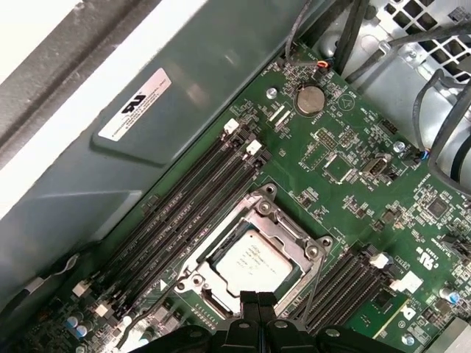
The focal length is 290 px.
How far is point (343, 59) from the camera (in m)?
0.222
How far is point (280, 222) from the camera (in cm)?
20.4
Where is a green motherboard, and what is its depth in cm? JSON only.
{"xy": [345, 191], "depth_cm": 21.1}
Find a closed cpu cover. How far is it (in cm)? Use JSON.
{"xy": [288, 226], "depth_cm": 20.4}
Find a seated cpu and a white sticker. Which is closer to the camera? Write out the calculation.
Seated cpu: pixel (251, 260), depth ~ 20.1 cm
White sticker: pixel (143, 106), depth ~ 10.3 cm
Comparison: 10.3 < 20.1
Closer: white sticker
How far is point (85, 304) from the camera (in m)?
0.208
